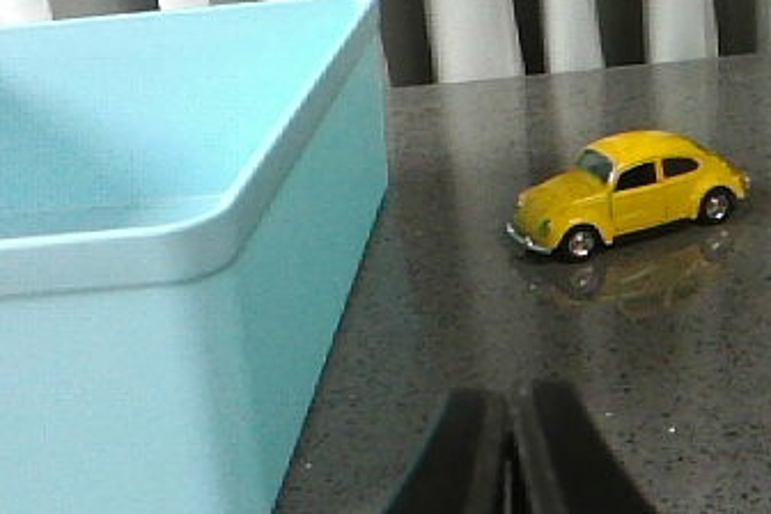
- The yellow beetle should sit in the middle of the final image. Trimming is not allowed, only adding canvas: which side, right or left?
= right
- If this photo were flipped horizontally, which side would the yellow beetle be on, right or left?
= left
